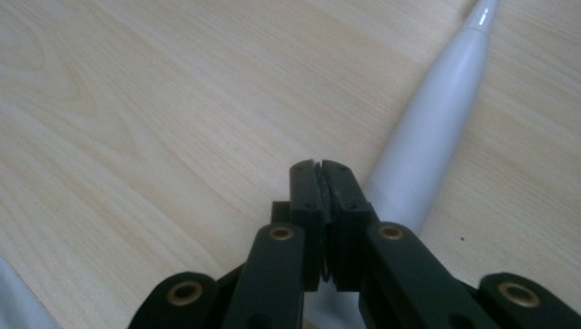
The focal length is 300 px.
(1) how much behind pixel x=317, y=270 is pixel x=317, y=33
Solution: 8.7 centimeters more distance.
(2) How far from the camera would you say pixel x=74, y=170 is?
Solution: Somewhere near 13.6 centimeters.
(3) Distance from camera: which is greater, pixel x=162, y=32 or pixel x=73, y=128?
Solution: Pixel x=162, y=32 is the more distant one.
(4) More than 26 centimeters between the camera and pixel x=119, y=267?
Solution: no
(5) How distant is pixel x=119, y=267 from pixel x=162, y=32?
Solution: Somewhere around 12.5 centimeters.
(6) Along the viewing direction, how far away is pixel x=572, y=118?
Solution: It's about 14.4 centimeters away.
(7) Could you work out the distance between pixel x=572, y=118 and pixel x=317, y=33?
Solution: Approximately 13.4 centimeters.
